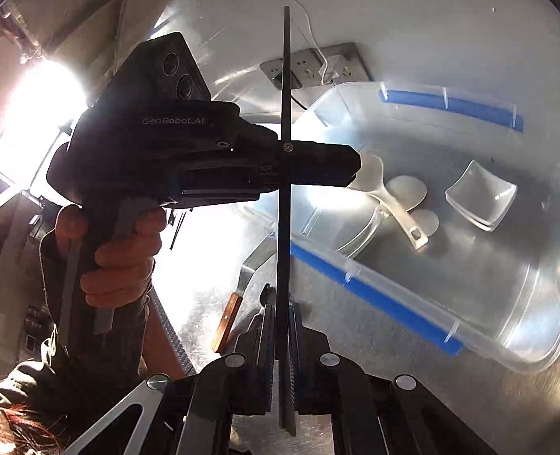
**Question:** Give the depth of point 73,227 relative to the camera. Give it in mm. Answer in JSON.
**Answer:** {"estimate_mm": 85}

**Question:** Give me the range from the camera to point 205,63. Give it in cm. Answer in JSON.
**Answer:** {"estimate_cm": 57.0}

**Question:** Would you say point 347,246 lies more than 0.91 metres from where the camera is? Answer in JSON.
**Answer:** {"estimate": false}

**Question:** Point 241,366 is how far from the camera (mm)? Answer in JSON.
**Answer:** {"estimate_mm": 73}

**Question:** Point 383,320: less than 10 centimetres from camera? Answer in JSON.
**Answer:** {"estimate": false}

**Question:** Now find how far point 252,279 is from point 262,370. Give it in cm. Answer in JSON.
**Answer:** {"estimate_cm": 39.6}

